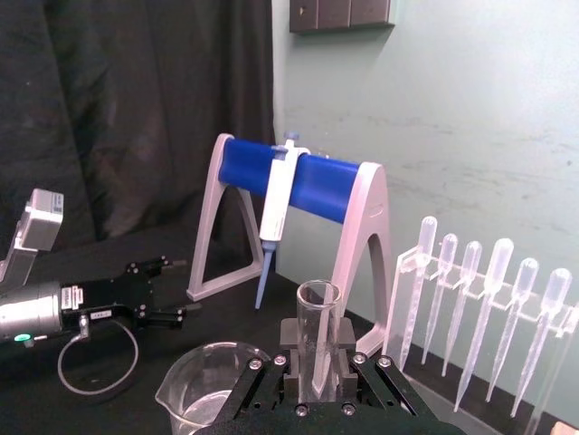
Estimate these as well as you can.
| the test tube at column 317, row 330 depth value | 13.9 centimetres |
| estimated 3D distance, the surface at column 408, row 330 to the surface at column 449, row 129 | 45.8 centimetres |
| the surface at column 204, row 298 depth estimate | 61.7 centimetres |
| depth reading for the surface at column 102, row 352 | 48.4 centimetres |
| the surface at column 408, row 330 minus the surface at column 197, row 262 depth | -19.4 centimetres |
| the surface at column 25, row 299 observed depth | 36.5 centimetres |
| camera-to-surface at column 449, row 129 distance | 69.8 centimetres |
